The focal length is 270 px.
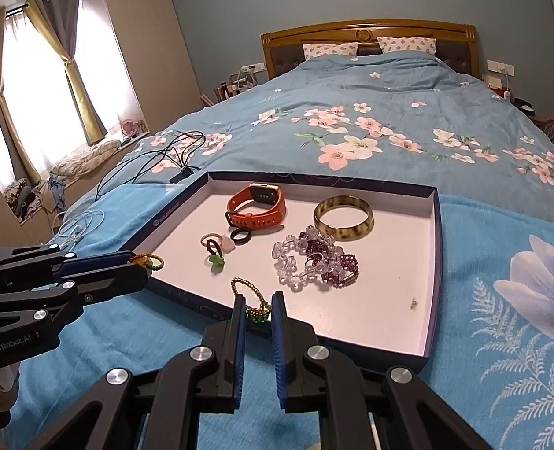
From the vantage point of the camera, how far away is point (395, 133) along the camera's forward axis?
0.661m

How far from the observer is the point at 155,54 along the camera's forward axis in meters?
2.092

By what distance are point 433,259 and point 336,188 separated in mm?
137

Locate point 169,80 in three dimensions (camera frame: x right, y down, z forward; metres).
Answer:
(-1.065, -1.496, 2.334)

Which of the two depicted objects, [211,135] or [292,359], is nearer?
[292,359]

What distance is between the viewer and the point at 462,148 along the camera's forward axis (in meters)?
0.571

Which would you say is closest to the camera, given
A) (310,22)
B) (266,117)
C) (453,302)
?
(453,302)

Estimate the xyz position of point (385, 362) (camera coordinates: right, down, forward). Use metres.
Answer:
(0.066, 0.080, 0.136)

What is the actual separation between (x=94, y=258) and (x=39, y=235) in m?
2.082

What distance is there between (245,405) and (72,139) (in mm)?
2741

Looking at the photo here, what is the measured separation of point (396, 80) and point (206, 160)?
1.214m

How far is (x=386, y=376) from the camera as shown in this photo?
6.6 centimetres

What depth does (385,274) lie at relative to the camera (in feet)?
0.690

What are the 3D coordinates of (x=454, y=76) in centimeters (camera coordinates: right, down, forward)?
(113.9, -94.1, 124.3)

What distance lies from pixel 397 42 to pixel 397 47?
0.175ft

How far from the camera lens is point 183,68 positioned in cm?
244.1

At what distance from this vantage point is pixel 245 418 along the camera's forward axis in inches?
5.43

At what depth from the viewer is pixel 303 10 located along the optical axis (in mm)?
1742

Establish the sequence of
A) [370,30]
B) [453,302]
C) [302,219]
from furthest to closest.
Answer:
[370,30], [302,219], [453,302]

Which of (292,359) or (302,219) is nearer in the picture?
(292,359)

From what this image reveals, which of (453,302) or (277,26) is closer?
(453,302)

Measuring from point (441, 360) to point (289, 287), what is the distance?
13.5cm

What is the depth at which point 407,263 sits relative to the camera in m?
0.215
